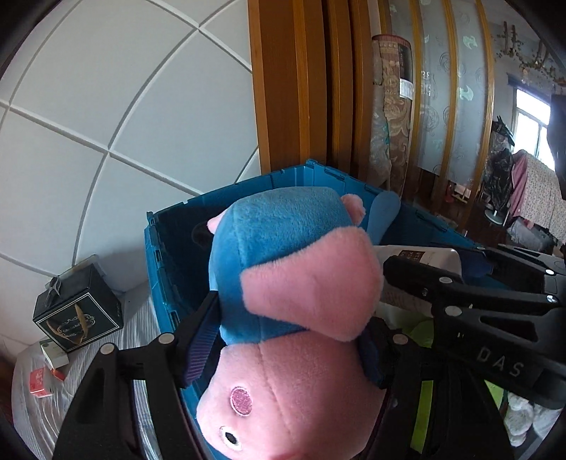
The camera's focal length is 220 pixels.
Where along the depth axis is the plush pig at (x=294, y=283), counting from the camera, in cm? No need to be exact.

about 9 cm

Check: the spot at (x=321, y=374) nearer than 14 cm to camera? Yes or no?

yes

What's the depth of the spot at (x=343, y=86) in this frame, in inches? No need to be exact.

about 22 in

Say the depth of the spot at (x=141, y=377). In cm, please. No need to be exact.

about 6 cm

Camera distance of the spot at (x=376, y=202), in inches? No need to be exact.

about 14 in

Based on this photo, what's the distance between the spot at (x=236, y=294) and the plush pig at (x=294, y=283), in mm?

about 31 mm

